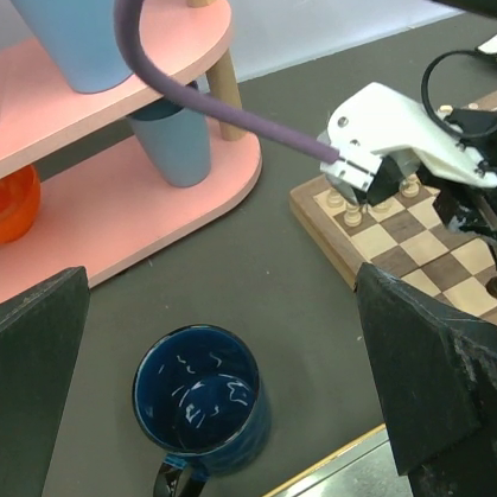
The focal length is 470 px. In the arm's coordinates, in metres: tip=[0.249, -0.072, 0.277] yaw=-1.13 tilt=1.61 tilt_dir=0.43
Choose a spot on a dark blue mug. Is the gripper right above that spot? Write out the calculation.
Dark blue mug: pixel (199, 397)
Spot straight below the gripper: (298, 478)
Error right in the image ~ -0.072 m
Error up in the image ~ 0.058 m
Image right, in the arm's axes = (cos(yaw), sin(yaw)) = (cos(-1.13), sin(-1.13)) = (0.427, -0.904)
Image up, in the arm's axes = (-sin(yaw), cos(yaw)) = (0.904, 0.427)
Move = error right * image right + error up * image up = -0.072 * (0.427, -0.904) + 0.058 * (0.904, 0.427) = (0.022, 0.090) m
New position = tip + move = (0.249, -0.072) + (0.022, 0.090) = (0.271, 0.018) m
Length of the move = sqrt(0.022**2 + 0.090**2) = 0.093 m
Lined up (within 0.02 m)? 0.093 >= 0.02, so no
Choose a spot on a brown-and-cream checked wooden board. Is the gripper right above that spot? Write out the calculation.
Brown-and-cream checked wooden board: pixel (405, 240)
Spot straight below the gripper: (298, 478)
Error right in the image ~ 0.117 m
Error up in the image ~ 0.179 m
Image right, in the arm's axes = (cos(yaw), sin(yaw)) = (cos(-1.13), sin(-1.13)) = (0.427, -0.904)
Image up, in the arm's axes = (-sin(yaw), cos(yaw)) = (0.904, 0.427)
Move = error right * image right + error up * image up = 0.117 * (0.427, -0.904) + 0.179 * (0.904, 0.427) = (0.212, -0.029) m
New position = tip + move = (0.249, -0.072) + (0.212, -0.029) = (0.461, -0.101) m
Length of the move = sqrt(0.212**2 + (-0.029)**2) = 0.214 m
Lined up (within 0.02 m)? 0.214 >= 0.02, so no
